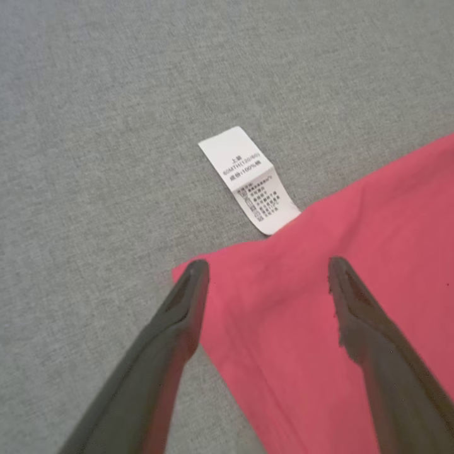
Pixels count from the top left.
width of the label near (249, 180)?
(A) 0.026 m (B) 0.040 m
(A)
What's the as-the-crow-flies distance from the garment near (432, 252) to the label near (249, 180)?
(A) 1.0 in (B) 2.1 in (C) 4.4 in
(C)
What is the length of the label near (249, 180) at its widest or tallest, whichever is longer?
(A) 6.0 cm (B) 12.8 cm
(A)
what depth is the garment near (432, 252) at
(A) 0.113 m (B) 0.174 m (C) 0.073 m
(B)
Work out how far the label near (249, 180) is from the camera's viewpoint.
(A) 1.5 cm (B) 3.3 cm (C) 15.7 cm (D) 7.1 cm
(C)
